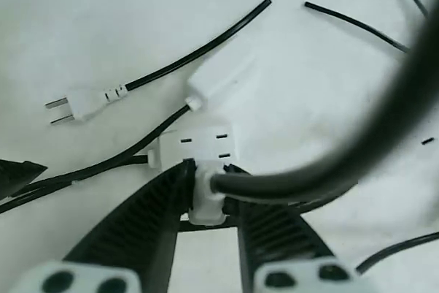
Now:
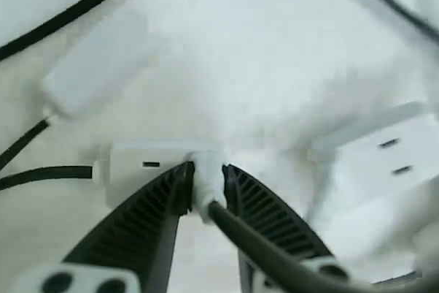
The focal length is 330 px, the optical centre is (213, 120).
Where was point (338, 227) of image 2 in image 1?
[386, 195]
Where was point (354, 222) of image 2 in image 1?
[399, 192]
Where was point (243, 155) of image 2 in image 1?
[309, 140]
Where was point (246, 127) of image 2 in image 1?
[311, 121]
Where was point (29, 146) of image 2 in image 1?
[162, 131]
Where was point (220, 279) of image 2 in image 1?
hidden
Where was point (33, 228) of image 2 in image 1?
hidden
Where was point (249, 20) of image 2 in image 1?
[308, 54]
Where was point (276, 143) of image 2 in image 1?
[333, 132]
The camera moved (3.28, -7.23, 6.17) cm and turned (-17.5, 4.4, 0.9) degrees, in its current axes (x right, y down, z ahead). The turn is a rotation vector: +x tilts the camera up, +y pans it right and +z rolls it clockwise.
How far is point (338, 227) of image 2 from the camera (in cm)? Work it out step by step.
In image 1: (386, 195)
Lens distortion: small
With the camera's turn undone = (386, 195) rotated by (17.5, -4.4, -0.9) degrees = (352, 90)
Parallax in y = 90 - 227 = -137 px
Pixels from centre = 90 - 120 = -30 px
Depth = (focal length * move down - pixels from centre * move ahead) / parallax = (330 * (-7.23) - (-30) * 6.17) / (-137) = (-2385.9 - (-185.1)) / (-137) = -2200.8 / (-137) = 16.1 cm
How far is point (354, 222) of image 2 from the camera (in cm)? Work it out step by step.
In image 1: (399, 192)
Lens distortion: small
With the camera's turn undone = (399, 192) rotated by (17.5, -4.4, -0.9) degrees = (364, 87)
Parallax in y = 87 - 222 = -135 px
Pixels from centre = 87 - 120 = -33 px
Depth = (focal length * move down - pixels from centre * move ahead) / parallax = (330 * (-7.23) - (-33) * 6.17) / (-135) = (-2385.9 - (-203.61)) / (-135) = -2182.29 / (-135) = 16.2 cm
